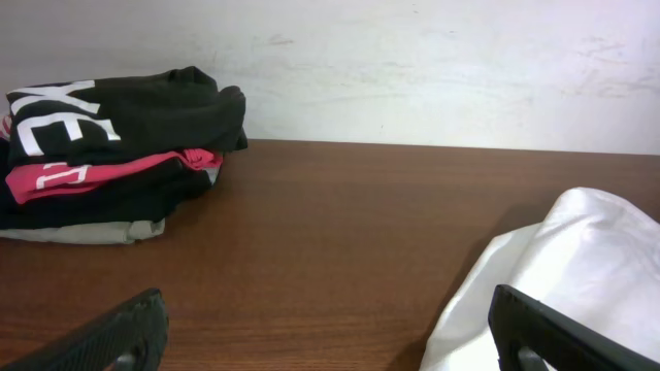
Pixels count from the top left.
<question>What is the lateral distance, with direction, from the gripper tips to the cloth at (120, 232) in cm? Use a full sentence.</question>
<answer>The left-right offset of the cloth at (120, 232) with respect to the end effector is 21.9 centimetres to the left.</answer>
<question>remaining fingertip advance to the cloth at (120, 232) in cm? Use a full sentence.</question>
<answer>Only counting the approach direction, the cloth at (120, 232) is forward of the fingertip plane by 21.6 centimetres.</answer>
